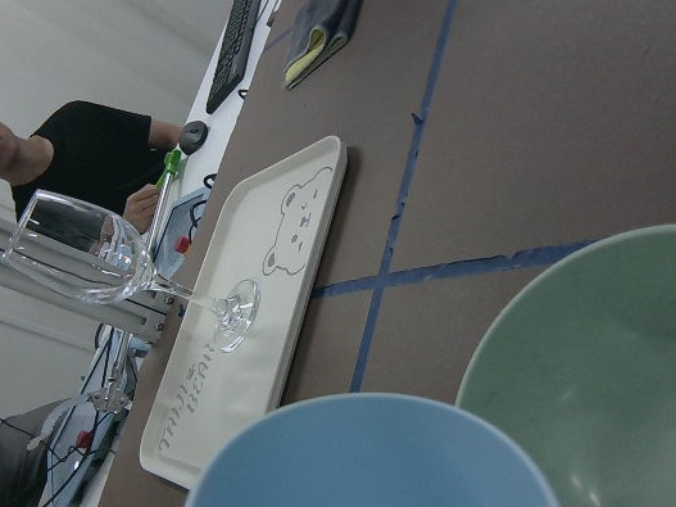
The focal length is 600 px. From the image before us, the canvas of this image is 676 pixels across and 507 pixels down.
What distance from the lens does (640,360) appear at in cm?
22.5

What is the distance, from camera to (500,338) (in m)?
0.228

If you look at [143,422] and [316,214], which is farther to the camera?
[143,422]

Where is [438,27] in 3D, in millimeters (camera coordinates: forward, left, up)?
(480, -79, 179)

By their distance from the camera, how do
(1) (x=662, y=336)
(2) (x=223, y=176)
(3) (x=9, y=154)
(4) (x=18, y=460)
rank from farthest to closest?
(3) (x=9, y=154) → (4) (x=18, y=460) → (2) (x=223, y=176) → (1) (x=662, y=336)

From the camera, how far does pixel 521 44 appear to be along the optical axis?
0.386 meters

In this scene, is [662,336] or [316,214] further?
[316,214]

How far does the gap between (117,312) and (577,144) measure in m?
0.526

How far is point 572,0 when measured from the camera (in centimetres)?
36.5

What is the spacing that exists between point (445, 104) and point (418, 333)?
17.3cm

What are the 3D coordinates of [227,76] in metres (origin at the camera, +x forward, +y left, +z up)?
(1.299, 0.240, 0.384)

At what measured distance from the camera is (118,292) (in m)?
0.478

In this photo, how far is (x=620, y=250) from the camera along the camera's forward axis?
0.672 feet

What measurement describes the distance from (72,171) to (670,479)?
5.499ft

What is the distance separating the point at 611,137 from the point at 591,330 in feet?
0.387

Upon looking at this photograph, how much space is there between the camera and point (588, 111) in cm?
31.8

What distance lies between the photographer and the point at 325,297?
44.7 cm

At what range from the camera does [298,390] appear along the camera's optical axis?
0.423 m

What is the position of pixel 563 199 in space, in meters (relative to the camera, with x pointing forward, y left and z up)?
(0.306, -0.114, 0.027)

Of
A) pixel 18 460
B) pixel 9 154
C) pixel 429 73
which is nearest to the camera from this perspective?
pixel 429 73

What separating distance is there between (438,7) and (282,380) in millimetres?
324

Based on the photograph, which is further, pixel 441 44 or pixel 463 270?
pixel 441 44

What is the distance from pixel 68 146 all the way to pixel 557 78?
5.120 ft
